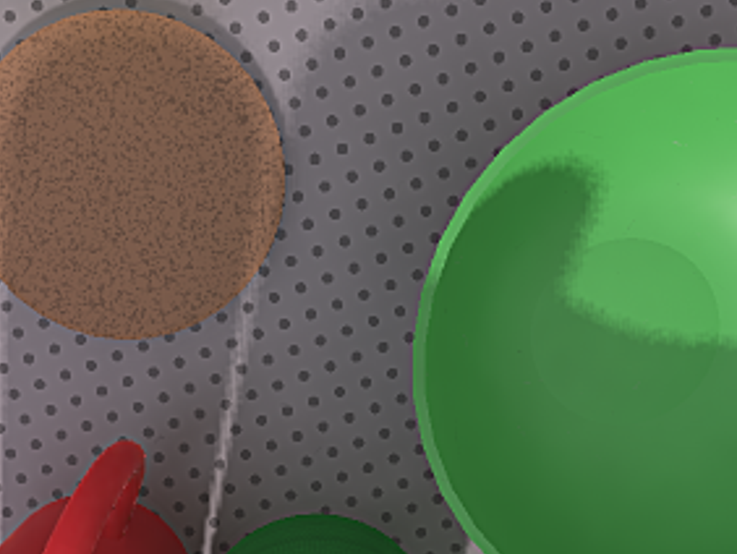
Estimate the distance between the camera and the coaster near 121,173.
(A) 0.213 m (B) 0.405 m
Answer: A
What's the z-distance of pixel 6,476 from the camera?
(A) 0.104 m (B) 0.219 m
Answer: B
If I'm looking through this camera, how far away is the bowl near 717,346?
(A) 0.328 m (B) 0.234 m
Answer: B
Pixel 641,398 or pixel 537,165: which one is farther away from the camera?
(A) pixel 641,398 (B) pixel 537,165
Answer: A
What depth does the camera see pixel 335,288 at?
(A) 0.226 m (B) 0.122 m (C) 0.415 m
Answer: A
